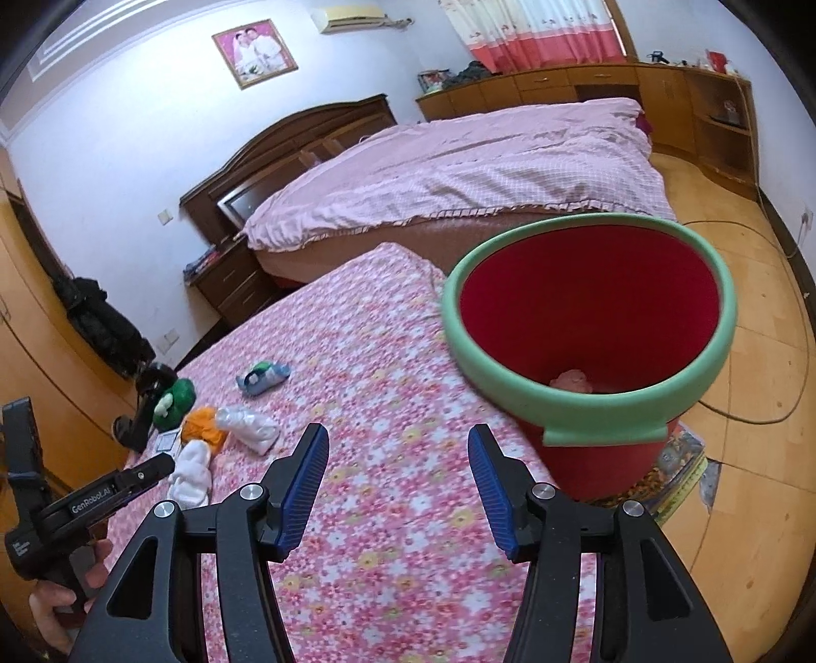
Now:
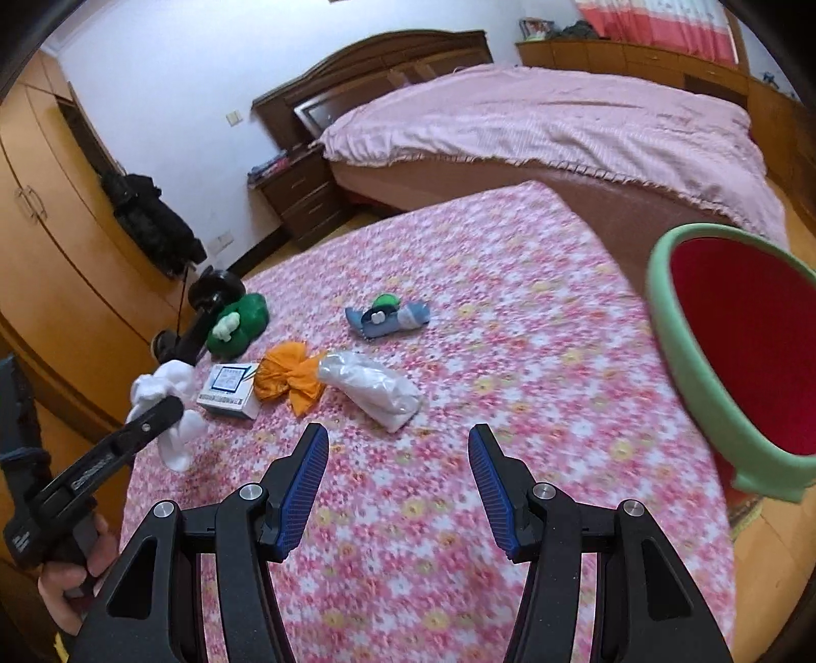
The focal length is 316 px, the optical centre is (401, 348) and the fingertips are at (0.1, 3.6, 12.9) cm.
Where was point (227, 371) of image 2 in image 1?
[166, 437]
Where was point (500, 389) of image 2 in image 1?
[327, 411]
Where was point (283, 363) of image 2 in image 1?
[198, 423]
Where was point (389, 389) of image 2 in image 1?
[250, 422]
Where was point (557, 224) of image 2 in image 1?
[390, 275]
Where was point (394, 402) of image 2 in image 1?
[257, 431]
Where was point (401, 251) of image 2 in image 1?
[280, 327]
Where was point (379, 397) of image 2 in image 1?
[246, 430]
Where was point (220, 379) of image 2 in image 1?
[161, 443]
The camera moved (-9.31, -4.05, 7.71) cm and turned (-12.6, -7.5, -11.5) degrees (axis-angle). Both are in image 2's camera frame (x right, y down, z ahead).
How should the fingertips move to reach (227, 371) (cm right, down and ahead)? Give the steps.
In image 1: (166, 437)
Lens distortion: too large to triangulate
Depth by eye ≈ 28.1 cm
Right of the camera ≈ -17.4 cm
Down from the camera ≈ 2.3 cm
Offset = (right, down, depth) - fingertips = (-17.4, 2.3, 28.1) - (0.1, 3.6, 12.9) = (-17.5, -1.3, 15.2) cm
Is that point where the fingertips would close? no
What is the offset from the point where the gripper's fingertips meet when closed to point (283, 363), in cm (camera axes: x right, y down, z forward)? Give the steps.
In image 1: (198, 423)
Lens distortion: too large to triangulate
Depth by eye ≈ 25.1 cm
Right of the camera ≈ -9.8 cm
Down from the camera ≈ 1.3 cm
Offset = (right, down, depth) - fingertips = (-9.8, 1.3, 25.1) - (0.1, 3.6, 12.9) = (-9.9, -2.3, 12.2) cm
Is that point where the fingertips would close? no
